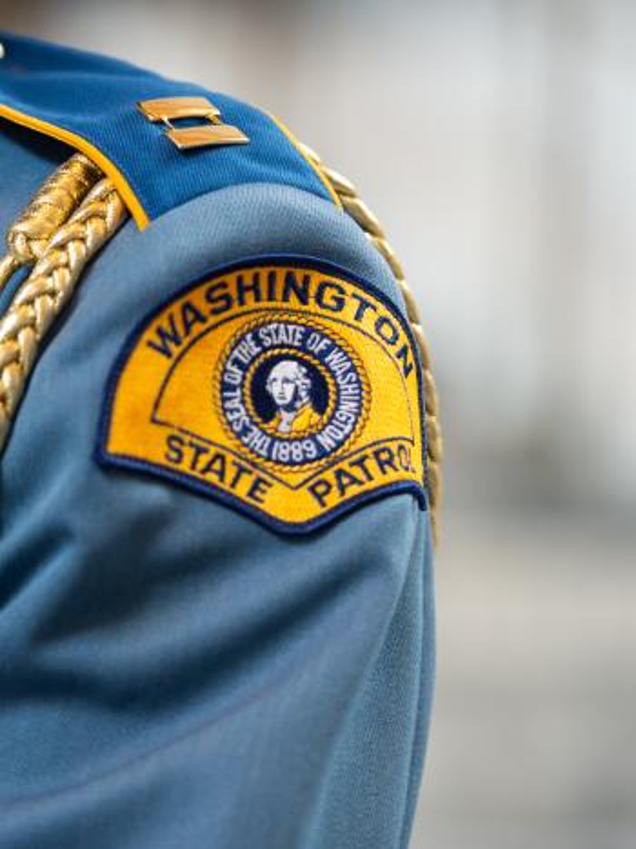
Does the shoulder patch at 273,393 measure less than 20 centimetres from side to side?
yep
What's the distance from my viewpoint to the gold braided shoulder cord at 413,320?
The camera is 84.2 centimetres from the gold braided shoulder cord at 413,320.
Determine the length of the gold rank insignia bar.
Estimated 3.7 centimetres.
